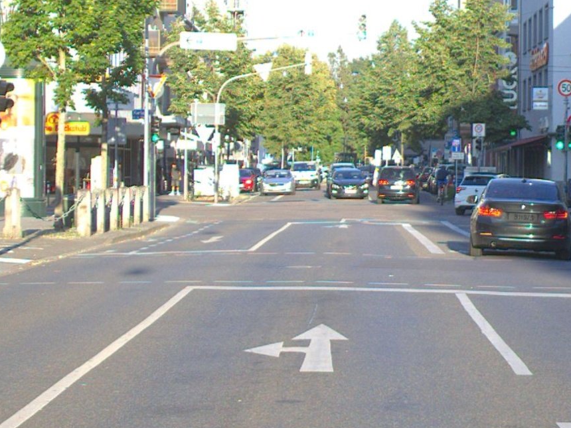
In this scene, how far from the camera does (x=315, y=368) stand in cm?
1619

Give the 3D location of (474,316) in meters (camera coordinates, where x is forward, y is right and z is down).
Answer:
(21.52, 1.79, 0.97)

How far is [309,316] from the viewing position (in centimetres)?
2152

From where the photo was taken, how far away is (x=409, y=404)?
14.0 m

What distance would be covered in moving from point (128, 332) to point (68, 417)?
657 cm

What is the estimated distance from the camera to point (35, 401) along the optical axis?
14.2 meters

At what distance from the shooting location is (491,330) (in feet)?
65.9

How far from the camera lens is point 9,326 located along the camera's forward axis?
21.2m

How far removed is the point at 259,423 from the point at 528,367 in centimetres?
407

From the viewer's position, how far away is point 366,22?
7282cm

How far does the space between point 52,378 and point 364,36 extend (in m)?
57.3

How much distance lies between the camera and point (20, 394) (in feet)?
48.3

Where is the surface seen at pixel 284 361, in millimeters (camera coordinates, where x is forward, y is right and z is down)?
(16811, -6, 1082)

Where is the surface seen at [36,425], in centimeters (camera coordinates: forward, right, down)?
(1291, -140, 119)

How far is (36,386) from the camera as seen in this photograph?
1521cm
